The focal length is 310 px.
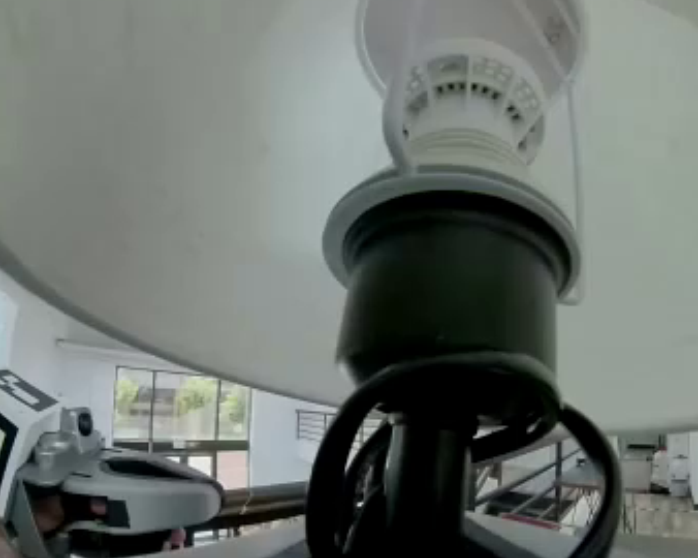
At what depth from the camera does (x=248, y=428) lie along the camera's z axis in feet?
24.499

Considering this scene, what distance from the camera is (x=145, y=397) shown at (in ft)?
21.649

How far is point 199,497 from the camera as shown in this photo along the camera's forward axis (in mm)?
169

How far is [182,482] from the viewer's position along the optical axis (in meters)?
0.172
